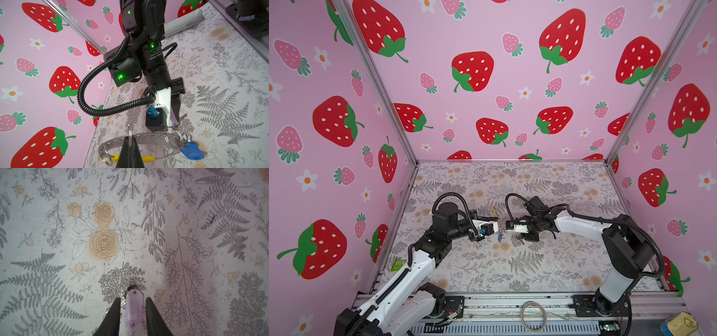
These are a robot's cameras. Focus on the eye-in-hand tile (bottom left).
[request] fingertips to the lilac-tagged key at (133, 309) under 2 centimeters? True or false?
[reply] false
